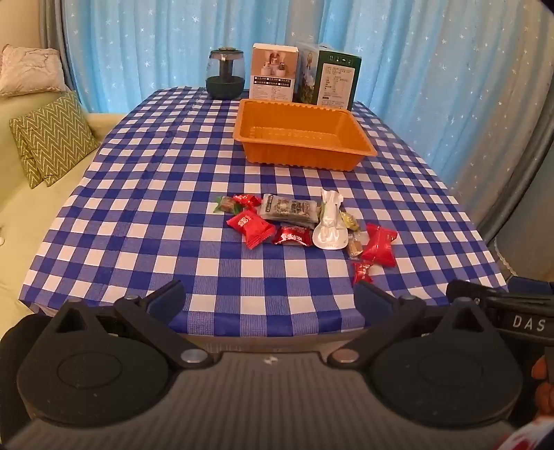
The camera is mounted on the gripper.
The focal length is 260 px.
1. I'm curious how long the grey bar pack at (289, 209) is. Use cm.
8.7 centimeters
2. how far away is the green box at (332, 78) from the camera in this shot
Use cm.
61.8 centimeters
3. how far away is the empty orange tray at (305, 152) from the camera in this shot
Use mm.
465 millimeters
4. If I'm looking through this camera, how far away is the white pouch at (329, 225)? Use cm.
36.5 centimeters
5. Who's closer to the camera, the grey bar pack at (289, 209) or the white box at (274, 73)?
The grey bar pack
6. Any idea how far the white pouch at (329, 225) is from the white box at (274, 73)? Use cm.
54.5 centimeters
